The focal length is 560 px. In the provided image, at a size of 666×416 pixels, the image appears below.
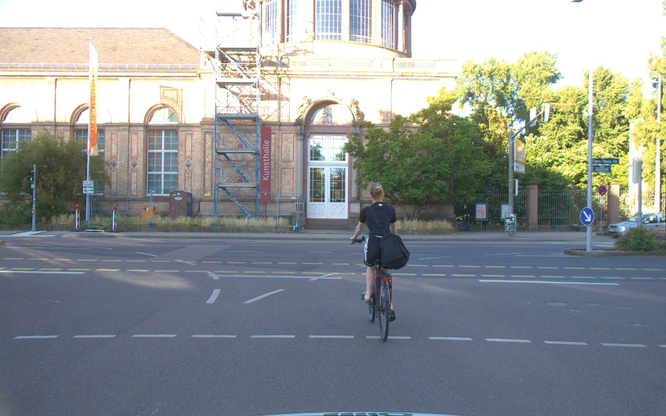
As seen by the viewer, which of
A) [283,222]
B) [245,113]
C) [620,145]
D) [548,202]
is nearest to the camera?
[283,222]

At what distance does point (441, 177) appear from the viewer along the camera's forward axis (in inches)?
1330

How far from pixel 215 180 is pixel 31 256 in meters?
19.7

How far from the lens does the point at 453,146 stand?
31.5m

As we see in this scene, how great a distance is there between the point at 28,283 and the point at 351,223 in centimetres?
2513

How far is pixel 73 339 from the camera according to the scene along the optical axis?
6.57 meters

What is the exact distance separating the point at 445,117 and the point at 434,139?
5.24 m

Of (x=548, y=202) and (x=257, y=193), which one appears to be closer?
(x=257, y=193)

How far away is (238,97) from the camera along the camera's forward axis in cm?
3606

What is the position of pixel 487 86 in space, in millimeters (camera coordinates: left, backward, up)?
(-19299, -72333, 14611)

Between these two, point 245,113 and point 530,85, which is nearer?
point 245,113

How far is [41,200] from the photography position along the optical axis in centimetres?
3226

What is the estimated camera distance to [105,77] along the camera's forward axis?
36869mm

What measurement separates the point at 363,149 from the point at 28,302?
2481cm

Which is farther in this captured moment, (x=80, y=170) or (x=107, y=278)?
(x=80, y=170)

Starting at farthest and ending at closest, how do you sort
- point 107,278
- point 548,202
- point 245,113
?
point 548,202 > point 245,113 > point 107,278

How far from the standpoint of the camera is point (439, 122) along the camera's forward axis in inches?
1252

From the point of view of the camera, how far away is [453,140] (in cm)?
3157

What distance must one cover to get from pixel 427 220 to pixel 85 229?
20.4m

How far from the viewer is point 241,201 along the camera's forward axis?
35.9 metres

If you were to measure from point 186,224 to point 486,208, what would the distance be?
734 inches

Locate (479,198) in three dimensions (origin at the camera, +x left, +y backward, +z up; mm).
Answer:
(-9652, -38295, 376)

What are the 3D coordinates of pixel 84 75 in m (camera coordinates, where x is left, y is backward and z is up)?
(16.63, -36.74, 8.08)
